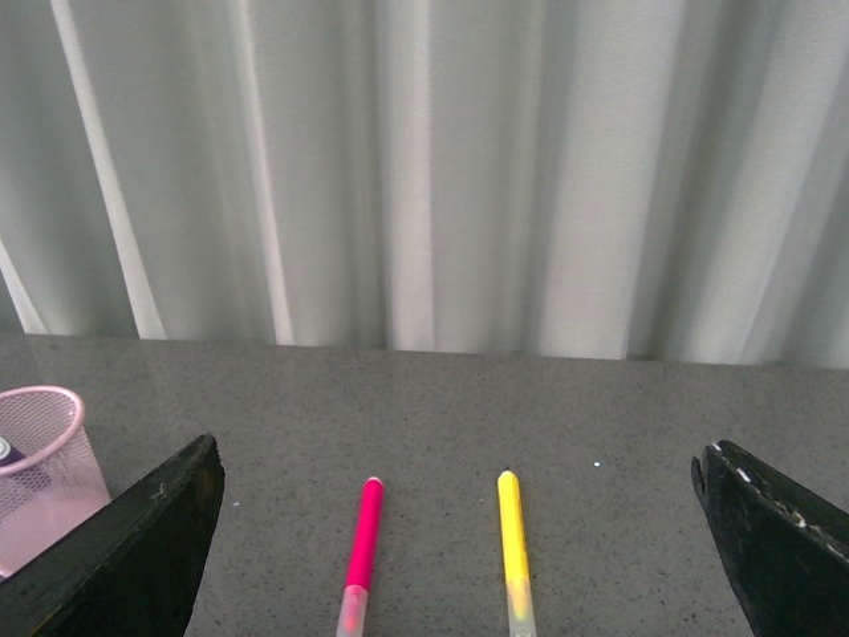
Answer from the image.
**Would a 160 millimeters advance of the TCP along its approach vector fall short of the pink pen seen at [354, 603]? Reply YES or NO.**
NO

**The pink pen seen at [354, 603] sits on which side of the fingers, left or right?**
Measured against the claw, the pink pen seen at [354, 603] lies left.

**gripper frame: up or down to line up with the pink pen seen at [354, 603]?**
In the gripper frame, the vertical direction toward the pink pen seen at [354, 603] is down.

